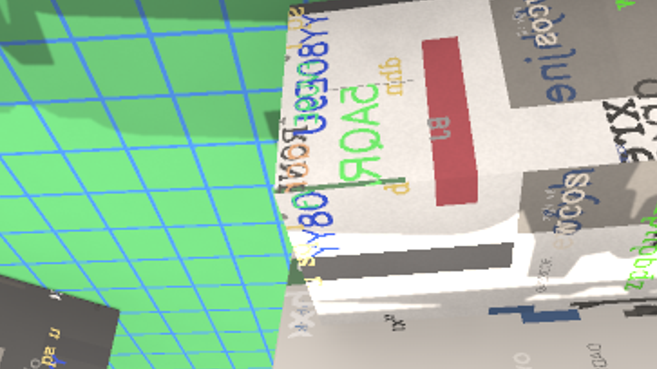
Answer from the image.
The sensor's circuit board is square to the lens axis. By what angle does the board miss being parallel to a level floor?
50°.
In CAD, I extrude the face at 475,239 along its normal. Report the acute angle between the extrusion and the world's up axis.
0°.
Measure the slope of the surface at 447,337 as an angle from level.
73°.
